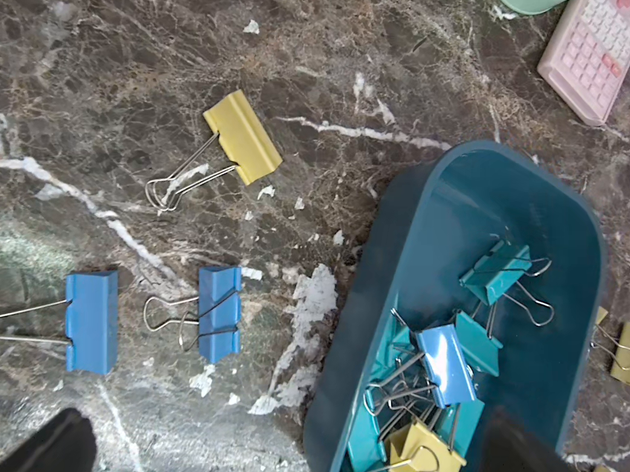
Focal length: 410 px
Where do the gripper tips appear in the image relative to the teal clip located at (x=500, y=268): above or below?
below
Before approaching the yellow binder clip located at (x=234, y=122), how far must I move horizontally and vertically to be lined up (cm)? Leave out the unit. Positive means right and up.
(-3.0, 1.7)
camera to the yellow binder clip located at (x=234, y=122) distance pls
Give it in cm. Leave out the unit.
24.5
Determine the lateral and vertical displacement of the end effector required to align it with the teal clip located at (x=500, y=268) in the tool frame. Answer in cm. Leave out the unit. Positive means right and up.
(16.3, -9.3)
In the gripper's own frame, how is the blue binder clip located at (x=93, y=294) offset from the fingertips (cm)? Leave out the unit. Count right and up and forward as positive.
(-10.4, -5.6, 11.6)
